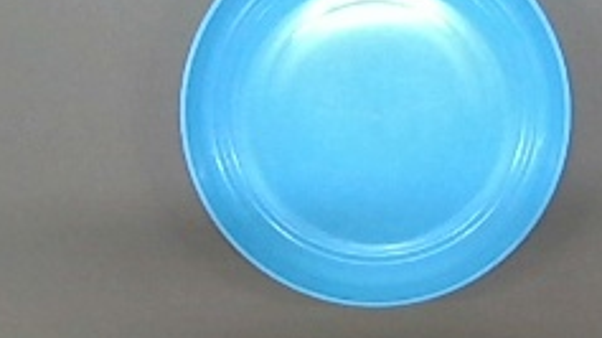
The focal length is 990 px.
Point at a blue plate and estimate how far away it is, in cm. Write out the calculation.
Location: (374, 97)
Edges: (181, 113), (570, 113)
Size in the image = 570 − 181 = 389 px
Physical size ≈ 19.8 cm
Distance = focal length × physical size ÷ size in the image = 990 × 19.8 ÷ 389 = 50.4 cm
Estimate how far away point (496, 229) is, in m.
0.518
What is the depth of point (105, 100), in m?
0.524
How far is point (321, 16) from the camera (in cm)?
50.9
